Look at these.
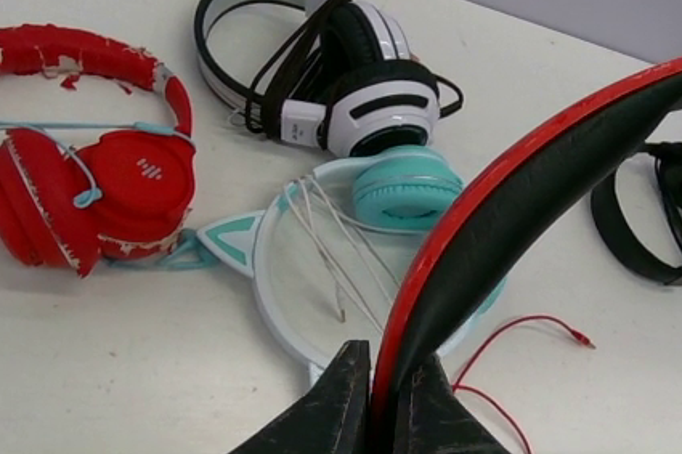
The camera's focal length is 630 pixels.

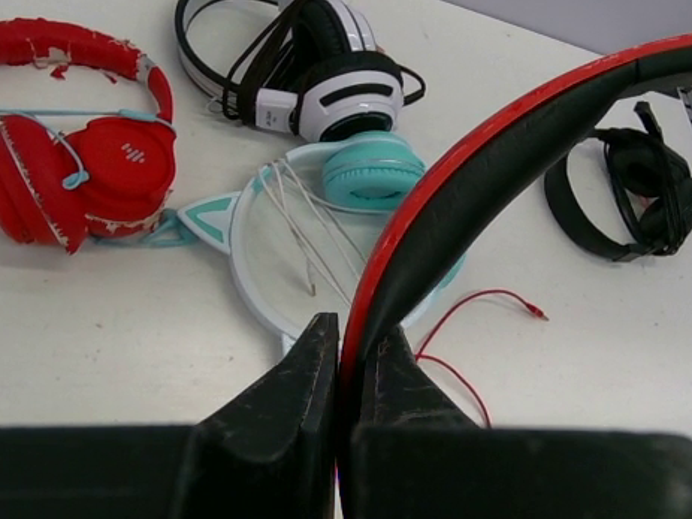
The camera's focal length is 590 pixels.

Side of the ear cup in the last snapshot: left.
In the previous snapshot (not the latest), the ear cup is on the left.
